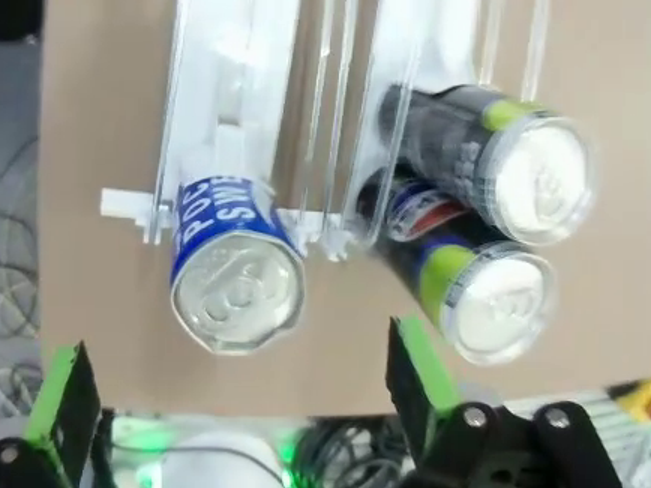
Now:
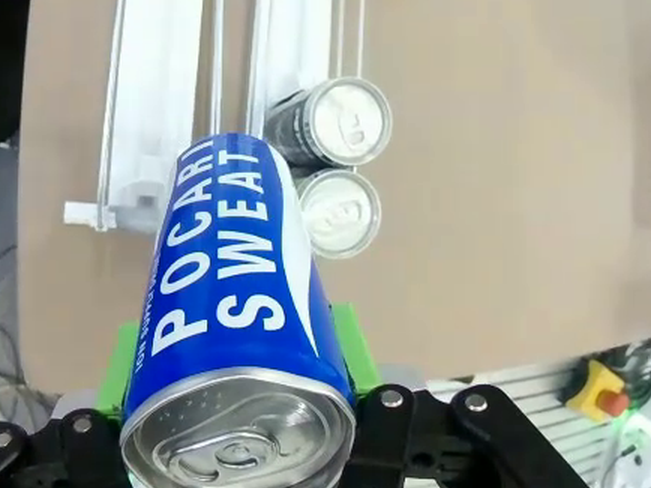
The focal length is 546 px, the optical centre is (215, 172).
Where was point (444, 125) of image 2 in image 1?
[589, 118]
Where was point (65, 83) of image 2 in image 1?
[105, 22]
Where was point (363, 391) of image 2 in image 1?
on the gripper
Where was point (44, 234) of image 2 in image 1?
[72, 227]
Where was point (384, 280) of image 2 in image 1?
hidden
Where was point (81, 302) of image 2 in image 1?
[119, 309]
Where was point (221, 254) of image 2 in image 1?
out of view
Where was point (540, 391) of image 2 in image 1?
[593, 384]
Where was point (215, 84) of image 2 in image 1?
[320, 38]
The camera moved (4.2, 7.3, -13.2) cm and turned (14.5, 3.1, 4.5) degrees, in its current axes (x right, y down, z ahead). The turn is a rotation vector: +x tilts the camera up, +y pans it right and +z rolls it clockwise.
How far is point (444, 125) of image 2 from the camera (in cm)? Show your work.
Match in image 1: (589, 118)
Lens distortion: too large to triangulate
Estimated depth ≈ 49.0 cm
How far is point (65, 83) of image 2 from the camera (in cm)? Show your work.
Match in image 1: (105, 22)
Lens distortion: small
With the camera's turn undone = (105, 22) rotated by (-14.5, -3.1, -4.5) degrees = (72, 173)
Parallax in y = 173 - 83 = 90 px
Pixels from centre = 173 - 172 = 1 px
Depth = (focal length * move down - pixels from centre * move ahead) / parallax = (546 * 7.3 - 1 * (-13.2)) / 90 = (3985.8 - (-13.2)) / 90 = 3999 / 90 = 44.4 cm
